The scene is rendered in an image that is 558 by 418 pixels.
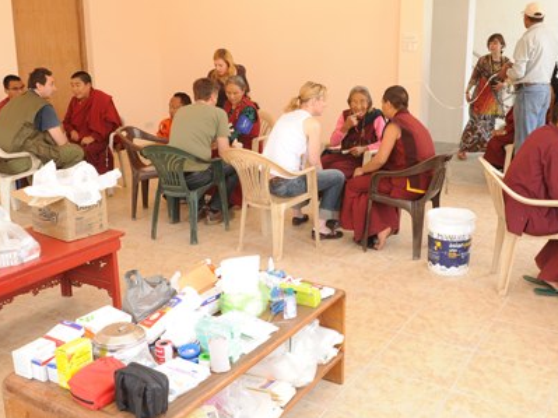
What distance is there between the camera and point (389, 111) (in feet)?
13.5

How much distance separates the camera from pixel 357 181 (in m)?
4.30

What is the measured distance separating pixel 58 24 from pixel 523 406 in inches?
237

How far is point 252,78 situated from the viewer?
725 cm

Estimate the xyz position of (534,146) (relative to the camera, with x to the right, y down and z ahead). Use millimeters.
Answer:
(1342, -330, 3368)

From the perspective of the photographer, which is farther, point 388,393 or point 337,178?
point 337,178

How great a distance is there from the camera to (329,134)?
694 cm

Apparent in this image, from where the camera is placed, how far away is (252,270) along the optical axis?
236 cm

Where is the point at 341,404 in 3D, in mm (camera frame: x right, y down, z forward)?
(250, 778, 2571)

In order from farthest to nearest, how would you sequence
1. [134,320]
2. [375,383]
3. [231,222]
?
[231,222]
[375,383]
[134,320]

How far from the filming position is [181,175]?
451 cm

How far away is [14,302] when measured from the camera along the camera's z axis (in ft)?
11.9

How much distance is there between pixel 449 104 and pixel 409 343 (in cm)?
567

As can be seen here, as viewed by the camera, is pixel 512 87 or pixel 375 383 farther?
pixel 512 87

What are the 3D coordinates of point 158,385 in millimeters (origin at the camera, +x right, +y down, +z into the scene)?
(-313, 460, 1700)

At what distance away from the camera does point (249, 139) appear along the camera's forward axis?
5.36 meters

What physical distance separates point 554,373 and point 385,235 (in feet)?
5.70

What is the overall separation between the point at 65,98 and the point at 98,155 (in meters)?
1.56

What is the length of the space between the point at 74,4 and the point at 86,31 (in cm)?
29

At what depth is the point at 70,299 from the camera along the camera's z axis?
3665 mm

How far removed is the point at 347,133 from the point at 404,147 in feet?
2.88

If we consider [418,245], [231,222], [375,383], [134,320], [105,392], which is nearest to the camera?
[105,392]

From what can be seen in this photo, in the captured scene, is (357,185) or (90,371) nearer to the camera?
(90,371)
